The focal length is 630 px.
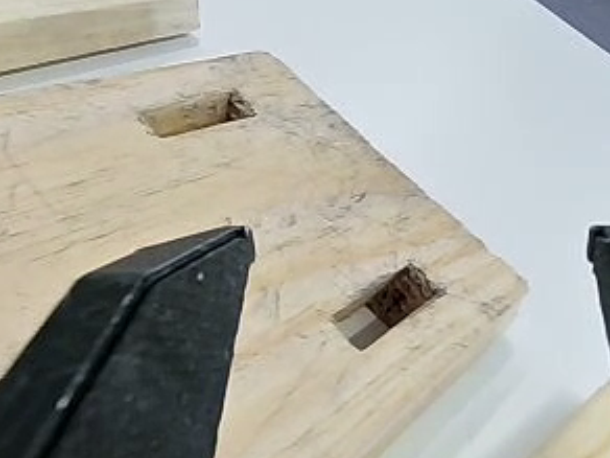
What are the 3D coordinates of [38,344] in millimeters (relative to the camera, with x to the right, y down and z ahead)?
(-26, 11, 70)

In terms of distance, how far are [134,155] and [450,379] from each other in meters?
0.110

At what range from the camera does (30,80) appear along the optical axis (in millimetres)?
243

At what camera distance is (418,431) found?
182mm

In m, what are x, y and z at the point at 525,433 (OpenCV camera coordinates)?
(0.068, 0.064, 0.191)

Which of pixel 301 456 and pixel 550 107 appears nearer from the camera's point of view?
pixel 301 456

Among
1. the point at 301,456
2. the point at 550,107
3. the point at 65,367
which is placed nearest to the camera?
the point at 65,367

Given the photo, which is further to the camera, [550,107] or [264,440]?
[550,107]

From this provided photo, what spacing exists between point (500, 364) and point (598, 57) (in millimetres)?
300

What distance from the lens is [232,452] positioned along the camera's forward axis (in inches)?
5.52

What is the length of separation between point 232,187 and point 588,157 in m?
0.214

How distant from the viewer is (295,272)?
0.579ft

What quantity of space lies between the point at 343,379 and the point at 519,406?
0.074 m

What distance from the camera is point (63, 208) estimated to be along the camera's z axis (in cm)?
17.4

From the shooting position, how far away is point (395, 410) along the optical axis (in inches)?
6.21

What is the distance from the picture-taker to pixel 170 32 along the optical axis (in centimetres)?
27.7

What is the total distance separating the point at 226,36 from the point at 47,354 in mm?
250

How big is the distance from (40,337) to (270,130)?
0.496 ft

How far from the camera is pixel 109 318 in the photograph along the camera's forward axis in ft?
0.231

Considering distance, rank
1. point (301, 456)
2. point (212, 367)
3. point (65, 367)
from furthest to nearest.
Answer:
point (301, 456) → point (212, 367) → point (65, 367)

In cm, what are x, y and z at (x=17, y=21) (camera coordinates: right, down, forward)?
(-9.3, -6.9, 23.0)

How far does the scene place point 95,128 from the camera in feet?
0.642
